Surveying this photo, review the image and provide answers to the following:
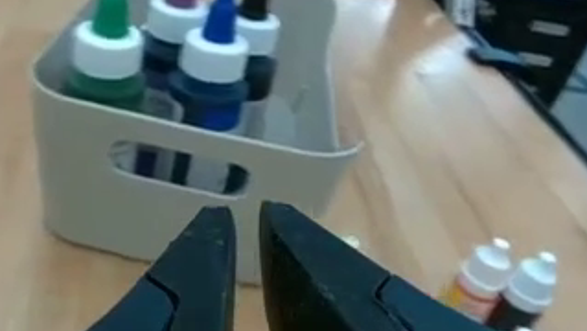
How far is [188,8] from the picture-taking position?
0.255m

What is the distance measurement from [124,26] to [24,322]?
124 millimetres

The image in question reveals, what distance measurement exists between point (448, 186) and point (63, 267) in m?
0.241

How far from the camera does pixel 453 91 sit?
0.517 meters

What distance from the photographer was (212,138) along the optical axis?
0.716ft

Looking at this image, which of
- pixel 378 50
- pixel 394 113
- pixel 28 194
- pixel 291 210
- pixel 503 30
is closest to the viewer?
pixel 291 210

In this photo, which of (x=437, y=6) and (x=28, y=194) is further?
(x=437, y=6)

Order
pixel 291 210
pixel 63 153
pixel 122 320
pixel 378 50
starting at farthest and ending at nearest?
pixel 378 50, pixel 63 153, pixel 291 210, pixel 122 320

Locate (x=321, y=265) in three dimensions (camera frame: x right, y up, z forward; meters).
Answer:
(0.003, -0.013, 0.082)

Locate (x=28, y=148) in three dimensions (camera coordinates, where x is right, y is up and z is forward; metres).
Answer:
(-0.146, 0.009, 0.311)

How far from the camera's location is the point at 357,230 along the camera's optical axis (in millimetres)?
333

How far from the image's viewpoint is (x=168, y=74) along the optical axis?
0.249m

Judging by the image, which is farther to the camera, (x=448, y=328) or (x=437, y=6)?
(x=437, y=6)

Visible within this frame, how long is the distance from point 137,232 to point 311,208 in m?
0.076

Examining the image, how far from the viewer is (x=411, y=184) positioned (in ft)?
1.261

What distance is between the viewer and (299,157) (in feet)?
0.735

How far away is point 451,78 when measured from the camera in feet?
1.767

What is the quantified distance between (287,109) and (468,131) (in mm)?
138

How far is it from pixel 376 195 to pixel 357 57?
0.194 meters

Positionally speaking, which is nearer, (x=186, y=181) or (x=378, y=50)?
(x=186, y=181)

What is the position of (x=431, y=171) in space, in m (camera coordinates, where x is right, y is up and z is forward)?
(0.085, -0.003, 0.403)

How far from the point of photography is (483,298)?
280 mm

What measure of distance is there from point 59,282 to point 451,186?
248mm
